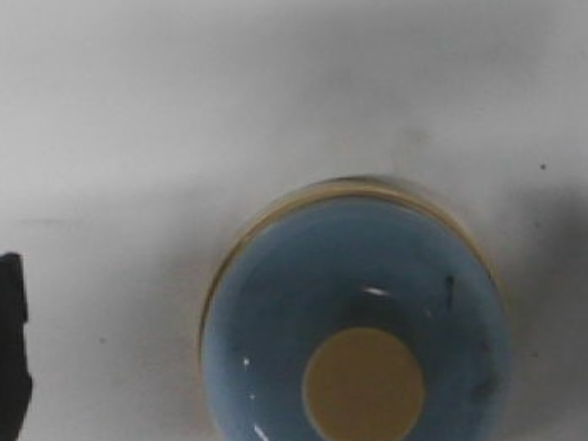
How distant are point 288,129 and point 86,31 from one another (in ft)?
0.161

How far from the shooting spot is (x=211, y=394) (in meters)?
0.153

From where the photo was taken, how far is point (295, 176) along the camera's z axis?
179 mm

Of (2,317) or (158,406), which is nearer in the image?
(2,317)

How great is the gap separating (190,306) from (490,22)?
0.090 m

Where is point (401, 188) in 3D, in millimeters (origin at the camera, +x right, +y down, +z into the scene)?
(23, -7, 178)

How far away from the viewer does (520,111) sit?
17.5cm

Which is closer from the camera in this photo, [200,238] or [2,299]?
[2,299]

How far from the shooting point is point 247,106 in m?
0.178

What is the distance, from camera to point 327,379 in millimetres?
141

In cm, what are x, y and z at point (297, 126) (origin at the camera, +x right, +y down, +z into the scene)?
(0.1, -2.0, 17.8)

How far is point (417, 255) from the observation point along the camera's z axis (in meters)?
0.148

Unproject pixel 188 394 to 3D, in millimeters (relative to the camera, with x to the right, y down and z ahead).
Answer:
(-22, 37, 183)

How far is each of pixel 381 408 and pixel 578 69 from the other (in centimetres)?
8.6

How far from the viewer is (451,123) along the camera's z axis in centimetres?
17.6

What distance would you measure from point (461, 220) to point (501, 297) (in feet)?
0.061

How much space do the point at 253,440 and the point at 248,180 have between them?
5.5cm

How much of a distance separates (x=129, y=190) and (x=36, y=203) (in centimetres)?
2.0

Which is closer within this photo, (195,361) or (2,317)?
(2,317)

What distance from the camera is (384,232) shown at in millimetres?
150

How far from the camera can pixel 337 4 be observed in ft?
0.575
